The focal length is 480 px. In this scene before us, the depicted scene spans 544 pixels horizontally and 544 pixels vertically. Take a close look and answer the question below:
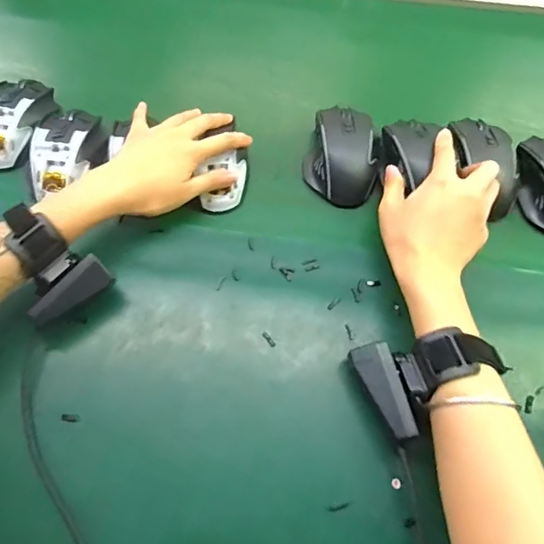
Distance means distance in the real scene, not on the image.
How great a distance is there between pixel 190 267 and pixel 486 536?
0.279 metres

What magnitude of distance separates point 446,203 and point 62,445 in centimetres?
35.8

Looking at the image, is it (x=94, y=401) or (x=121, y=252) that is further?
(x=121, y=252)

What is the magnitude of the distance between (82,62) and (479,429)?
29.28 inches

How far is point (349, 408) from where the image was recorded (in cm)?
40.2

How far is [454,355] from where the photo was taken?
36.1 centimetres

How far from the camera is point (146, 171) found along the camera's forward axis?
399 millimetres

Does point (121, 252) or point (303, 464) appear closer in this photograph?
point (303, 464)

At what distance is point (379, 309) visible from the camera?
440mm

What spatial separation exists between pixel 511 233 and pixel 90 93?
0.673 meters

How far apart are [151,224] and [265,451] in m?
0.222

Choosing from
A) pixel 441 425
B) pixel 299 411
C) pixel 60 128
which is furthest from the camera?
pixel 60 128

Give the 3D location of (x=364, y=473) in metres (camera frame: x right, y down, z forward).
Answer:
(0.065, 0.144, 0.387)

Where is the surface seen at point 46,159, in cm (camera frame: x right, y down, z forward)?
(-22.3, -11.1, 43.8)

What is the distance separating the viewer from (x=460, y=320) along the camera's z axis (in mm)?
384

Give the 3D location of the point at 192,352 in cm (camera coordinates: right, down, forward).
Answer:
(-6.8, 6.5, 40.7)

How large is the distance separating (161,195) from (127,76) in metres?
0.504

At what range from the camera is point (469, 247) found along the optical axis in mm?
416

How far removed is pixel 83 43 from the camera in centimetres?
70.9

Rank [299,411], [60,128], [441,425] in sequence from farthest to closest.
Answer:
[60,128], [299,411], [441,425]

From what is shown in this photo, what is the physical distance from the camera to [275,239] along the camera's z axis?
460mm

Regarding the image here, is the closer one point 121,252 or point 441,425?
point 441,425

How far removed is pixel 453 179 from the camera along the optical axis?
413 mm
